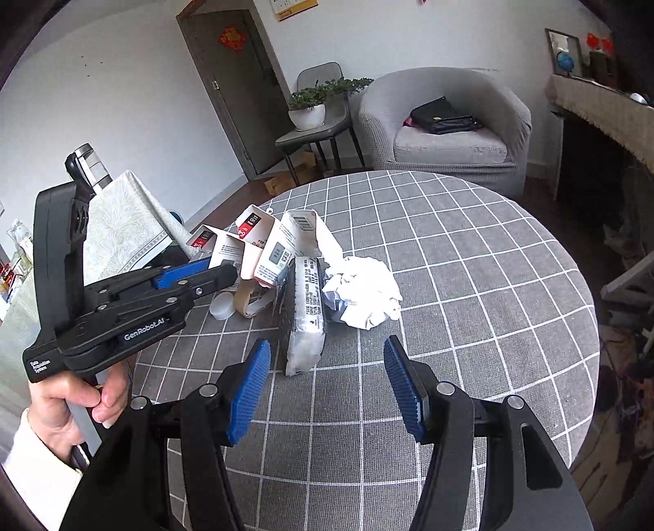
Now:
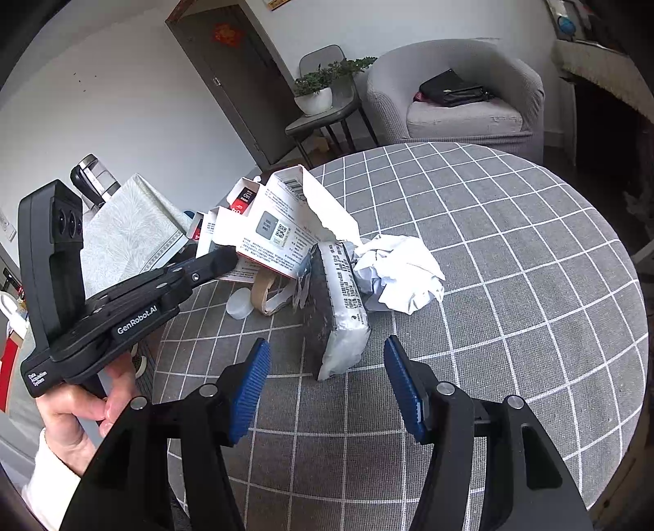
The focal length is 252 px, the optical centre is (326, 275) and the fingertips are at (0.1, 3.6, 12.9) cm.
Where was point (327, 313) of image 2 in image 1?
[291, 317]
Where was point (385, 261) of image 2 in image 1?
[347, 286]
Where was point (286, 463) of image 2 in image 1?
[258, 449]
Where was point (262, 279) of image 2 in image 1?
[245, 286]
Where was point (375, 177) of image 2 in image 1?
[355, 201]
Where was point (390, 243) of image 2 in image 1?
[356, 266]
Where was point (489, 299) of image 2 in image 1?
[444, 315]
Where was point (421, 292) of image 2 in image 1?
[377, 312]
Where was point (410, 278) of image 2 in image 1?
[369, 300]
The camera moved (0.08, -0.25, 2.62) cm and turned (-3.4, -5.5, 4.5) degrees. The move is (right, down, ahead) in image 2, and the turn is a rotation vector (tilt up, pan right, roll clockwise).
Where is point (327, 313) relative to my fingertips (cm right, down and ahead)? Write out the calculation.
Match in image 1: (291, 317)
Lens distortion: small
Corrected for the turn = (291, 317) rotated by (3.4, 5.5, -4.5) degrees = (318, 303)
Disparity in y = 303 - 313 = -10 px
Pixels from centre = 303 - 275 = 28 px
Depth = (focal length * move down - pixels from centre * move ahead) / disparity = (252 * (-0.25) - 28 * 2.62) / (-10) = (-63 - 73.36) / (-10) = -136.36 / (-10) = 13.6 cm
Right of the camera = (x - centre x) * depth / focal length = (327 - 326) * 13.6 / 252 = 0.1 cm
Down from the camera = (y - centre y) * depth / focal length = (313 - 275) * 13.6 / 252 = 2.1 cm
From the fingertips = (right, down, depth) - fingertips = (0.1, 2.1, 13.6) - (0.1, 3.6, 12.9) = (0.0, -1.5, 0.7) cm
Between the fingers? maybe
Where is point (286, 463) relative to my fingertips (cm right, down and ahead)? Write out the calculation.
Match in image 1: (258, 449)
Lens distortion: too large to triangulate
Depth ~ 11.9 cm
Right of the camera ~ -2.4 cm
Down from the camera ~ 11.4 cm
From the fingertips = (right, down, depth) - fingertips = (-2.4, 11.4, 11.9) - (0.1, 3.6, 12.9) = (-2.5, 7.8, -1.0) cm
Between the fingers? no
